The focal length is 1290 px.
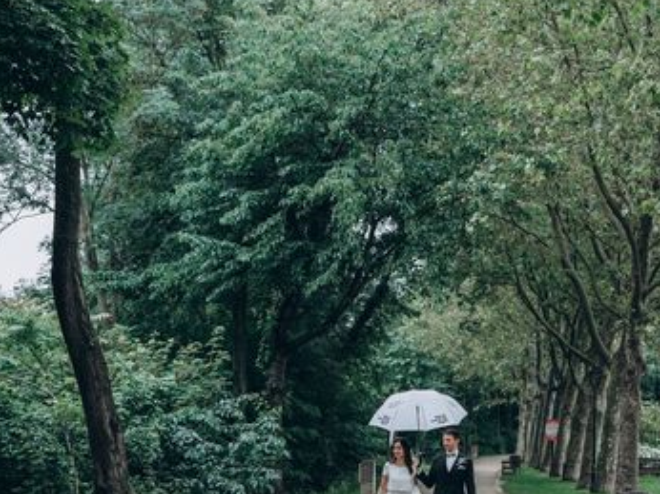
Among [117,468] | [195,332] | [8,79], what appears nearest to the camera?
[8,79]

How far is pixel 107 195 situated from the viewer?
37.4 m

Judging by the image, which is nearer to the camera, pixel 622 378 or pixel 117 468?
pixel 117 468

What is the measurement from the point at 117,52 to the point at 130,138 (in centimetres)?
2056

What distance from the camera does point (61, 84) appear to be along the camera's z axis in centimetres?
1278

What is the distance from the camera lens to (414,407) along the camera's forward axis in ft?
62.0

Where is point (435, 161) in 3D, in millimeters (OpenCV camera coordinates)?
(2336, -1895, 28417)

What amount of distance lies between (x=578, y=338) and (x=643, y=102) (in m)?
24.7

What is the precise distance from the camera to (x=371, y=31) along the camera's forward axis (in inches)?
1139

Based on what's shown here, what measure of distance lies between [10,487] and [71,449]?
3.97 ft

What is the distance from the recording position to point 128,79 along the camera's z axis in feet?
47.3

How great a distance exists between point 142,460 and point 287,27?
10.6 m

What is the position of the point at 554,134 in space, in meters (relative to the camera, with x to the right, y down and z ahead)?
(4.34, -2.18, 24.84)

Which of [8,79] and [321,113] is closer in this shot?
[8,79]

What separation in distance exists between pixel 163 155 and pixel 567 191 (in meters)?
10.7

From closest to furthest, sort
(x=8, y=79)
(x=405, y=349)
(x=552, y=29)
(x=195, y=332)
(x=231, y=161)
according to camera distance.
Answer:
1. (x=8, y=79)
2. (x=552, y=29)
3. (x=231, y=161)
4. (x=195, y=332)
5. (x=405, y=349)

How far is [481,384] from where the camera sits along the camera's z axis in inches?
3005

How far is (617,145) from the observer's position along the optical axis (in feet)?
83.5

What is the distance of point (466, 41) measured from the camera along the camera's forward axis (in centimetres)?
2677

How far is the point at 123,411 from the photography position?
23.8 meters

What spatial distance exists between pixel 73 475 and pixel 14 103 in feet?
29.2

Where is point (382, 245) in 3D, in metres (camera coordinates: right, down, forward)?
(1.25, -0.05, 30.67)

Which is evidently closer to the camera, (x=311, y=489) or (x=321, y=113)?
(x=321, y=113)
